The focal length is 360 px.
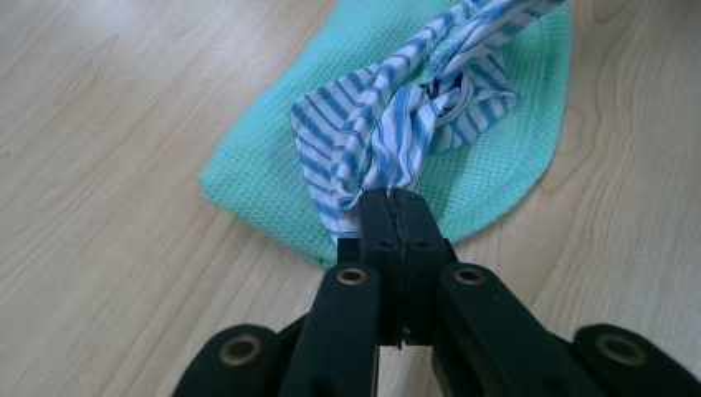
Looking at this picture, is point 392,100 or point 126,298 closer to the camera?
point 392,100

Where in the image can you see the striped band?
[389, 131]

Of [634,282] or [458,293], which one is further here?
[634,282]

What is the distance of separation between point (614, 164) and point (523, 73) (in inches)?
2.17

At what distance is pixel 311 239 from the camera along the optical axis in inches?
5.15

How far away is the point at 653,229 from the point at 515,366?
12.3 centimetres

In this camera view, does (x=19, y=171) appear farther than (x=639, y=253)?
Yes

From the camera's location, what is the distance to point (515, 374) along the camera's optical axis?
0.155 ft

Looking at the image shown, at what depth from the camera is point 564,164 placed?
5.78 inches

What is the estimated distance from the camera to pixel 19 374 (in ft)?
0.504

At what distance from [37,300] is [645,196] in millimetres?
267

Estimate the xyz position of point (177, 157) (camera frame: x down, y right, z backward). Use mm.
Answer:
(-21, -89, -186)

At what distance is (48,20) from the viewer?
26.0cm

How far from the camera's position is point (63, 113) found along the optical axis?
0.216 meters

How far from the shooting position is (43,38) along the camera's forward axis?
251 mm

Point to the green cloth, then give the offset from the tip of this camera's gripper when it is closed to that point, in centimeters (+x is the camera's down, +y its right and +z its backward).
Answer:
[273, 166], offset (-1.8, -3.8, -1.8)

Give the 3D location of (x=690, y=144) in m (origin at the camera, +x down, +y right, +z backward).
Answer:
(-0.021, 0.135, -0.141)

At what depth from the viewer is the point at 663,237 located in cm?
13.0

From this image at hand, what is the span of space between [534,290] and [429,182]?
55mm
